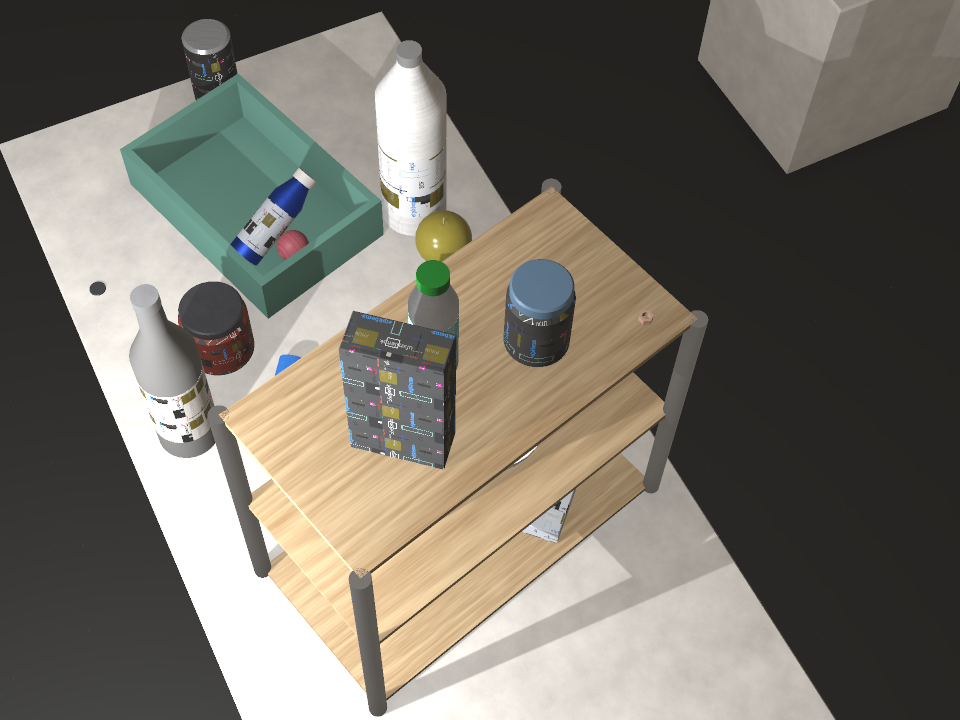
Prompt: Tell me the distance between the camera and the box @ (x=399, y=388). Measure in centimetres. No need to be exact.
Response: around 119 centimeters

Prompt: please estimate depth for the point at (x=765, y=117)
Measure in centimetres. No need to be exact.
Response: around 273 centimeters

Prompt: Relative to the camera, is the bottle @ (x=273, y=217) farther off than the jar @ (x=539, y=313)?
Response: yes

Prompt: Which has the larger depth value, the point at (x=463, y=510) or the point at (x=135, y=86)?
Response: the point at (x=135, y=86)

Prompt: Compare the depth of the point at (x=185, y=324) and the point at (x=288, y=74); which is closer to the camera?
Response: the point at (x=185, y=324)

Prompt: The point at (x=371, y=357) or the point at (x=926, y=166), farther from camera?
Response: the point at (x=926, y=166)

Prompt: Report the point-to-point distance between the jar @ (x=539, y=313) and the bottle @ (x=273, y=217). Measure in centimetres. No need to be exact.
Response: around 65 centimeters

